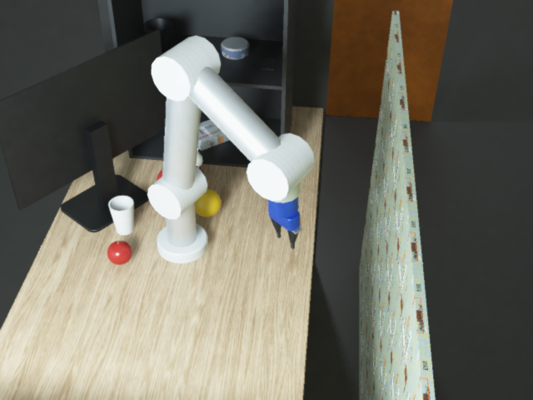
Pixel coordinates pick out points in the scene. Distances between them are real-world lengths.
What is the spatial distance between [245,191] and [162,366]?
667mm

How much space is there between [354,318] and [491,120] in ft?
5.360

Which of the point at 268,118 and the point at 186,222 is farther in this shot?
the point at 268,118

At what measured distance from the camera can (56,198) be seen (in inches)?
131.98

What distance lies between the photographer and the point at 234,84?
6.827 feet

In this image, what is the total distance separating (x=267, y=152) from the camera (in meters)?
1.554

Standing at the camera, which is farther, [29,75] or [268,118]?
[29,75]

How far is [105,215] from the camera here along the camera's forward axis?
207.5 centimetres

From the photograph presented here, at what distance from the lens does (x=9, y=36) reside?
4561 millimetres

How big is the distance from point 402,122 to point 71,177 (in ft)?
2.935

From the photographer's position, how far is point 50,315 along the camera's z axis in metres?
1.801

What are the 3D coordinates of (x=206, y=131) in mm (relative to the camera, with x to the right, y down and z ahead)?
(-192, -221, 2339)

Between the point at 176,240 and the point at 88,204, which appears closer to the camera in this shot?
the point at 176,240

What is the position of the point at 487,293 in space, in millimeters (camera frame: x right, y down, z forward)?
(890, 377, 2922)

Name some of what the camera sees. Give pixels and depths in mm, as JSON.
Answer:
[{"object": "cup", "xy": [122, 214], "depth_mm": 1968}, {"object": "can", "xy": [235, 47], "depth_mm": 2165}]

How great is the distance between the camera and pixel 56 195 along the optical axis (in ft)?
11.059

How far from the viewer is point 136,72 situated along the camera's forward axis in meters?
1.986

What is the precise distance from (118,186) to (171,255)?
367 mm
